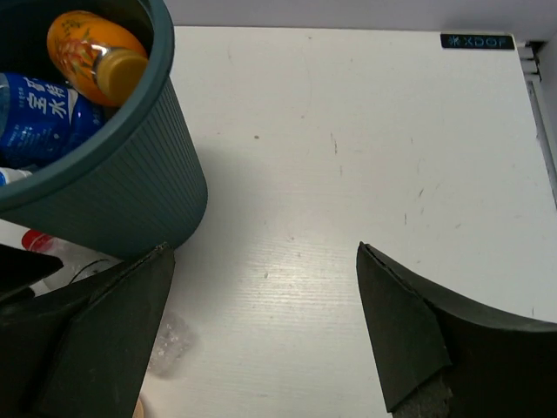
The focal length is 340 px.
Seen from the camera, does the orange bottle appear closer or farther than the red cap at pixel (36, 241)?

Closer.

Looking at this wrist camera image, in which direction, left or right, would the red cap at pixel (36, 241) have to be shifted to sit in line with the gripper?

Right.

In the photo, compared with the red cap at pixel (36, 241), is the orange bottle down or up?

Up.

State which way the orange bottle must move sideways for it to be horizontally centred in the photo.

Right.

